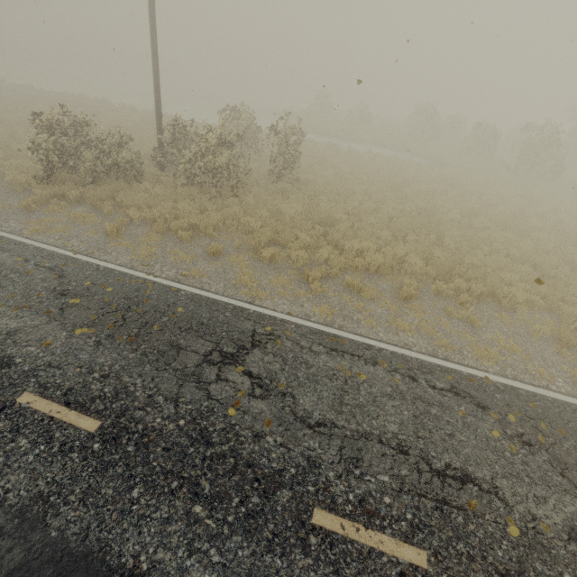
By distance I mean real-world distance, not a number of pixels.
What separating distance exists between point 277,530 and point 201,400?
7.28ft

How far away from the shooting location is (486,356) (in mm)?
6922

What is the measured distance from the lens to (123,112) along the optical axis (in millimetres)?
22703

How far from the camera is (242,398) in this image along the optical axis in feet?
16.9

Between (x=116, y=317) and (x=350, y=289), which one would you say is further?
(x=350, y=289)

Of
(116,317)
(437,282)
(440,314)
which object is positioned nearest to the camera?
(116,317)

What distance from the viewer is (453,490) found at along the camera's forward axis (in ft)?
14.2

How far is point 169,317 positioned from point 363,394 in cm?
446

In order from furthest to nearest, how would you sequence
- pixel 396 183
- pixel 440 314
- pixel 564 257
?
pixel 396 183, pixel 564 257, pixel 440 314

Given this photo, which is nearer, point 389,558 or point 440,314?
point 389,558

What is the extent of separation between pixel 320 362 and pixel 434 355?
281 cm

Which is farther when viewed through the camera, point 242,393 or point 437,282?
point 437,282

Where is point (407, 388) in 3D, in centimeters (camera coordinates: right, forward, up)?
(238, 575, -198)

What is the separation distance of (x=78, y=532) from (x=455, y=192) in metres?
19.5

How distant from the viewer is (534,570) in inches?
146

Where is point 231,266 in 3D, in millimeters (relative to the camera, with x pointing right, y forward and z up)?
(-1730, 8719, 668)

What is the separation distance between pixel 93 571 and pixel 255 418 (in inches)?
99.5

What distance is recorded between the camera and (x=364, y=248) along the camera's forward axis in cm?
977

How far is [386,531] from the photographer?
12.7ft

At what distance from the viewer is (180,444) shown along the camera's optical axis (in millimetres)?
4430
